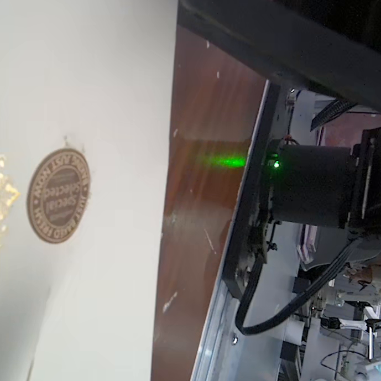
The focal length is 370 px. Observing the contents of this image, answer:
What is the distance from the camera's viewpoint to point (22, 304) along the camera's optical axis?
92 mm

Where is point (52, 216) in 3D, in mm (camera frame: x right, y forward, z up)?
(-39, 99, -7)

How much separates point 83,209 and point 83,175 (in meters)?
0.01

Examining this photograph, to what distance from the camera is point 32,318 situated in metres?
0.10

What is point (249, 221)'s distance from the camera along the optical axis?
31.0 centimetres

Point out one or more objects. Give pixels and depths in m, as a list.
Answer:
- round brown seal [58,195]: 0.100 m

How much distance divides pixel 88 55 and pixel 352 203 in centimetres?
26.3

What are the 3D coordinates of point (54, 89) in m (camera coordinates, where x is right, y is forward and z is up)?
(-0.035, 0.091, 0.024)

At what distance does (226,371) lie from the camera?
1.087ft

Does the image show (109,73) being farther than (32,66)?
Yes

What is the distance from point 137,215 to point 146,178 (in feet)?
0.05

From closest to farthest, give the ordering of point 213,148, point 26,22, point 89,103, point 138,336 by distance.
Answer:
point 26,22 < point 89,103 < point 138,336 < point 213,148

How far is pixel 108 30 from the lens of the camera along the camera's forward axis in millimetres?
108

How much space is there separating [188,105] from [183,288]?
0.09 metres

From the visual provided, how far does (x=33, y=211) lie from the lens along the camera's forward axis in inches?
3.58

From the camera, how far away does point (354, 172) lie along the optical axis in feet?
1.06

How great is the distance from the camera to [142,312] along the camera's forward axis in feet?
0.54

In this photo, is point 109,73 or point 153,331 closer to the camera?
point 109,73
